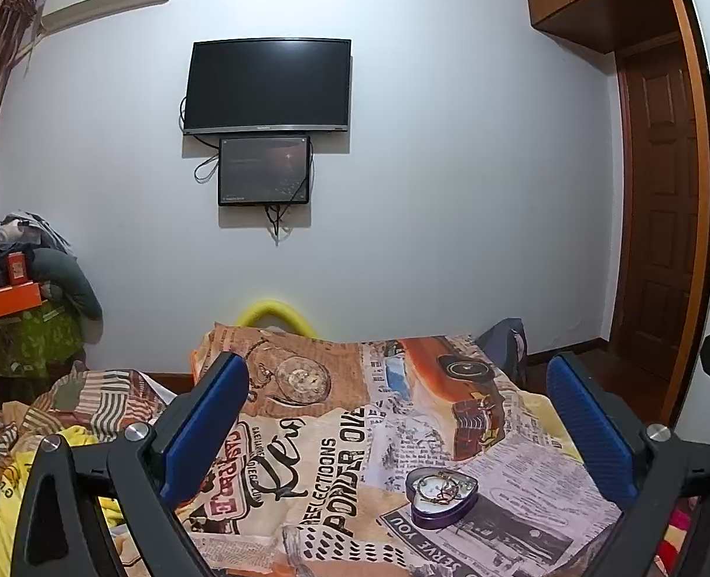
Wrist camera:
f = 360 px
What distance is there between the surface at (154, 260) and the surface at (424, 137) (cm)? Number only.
136.1
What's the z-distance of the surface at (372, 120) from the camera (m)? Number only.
1.480
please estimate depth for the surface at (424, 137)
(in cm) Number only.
153.3
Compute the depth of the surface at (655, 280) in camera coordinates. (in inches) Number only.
60.1
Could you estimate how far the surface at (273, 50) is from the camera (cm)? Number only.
126.8
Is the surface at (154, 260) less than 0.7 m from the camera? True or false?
False.
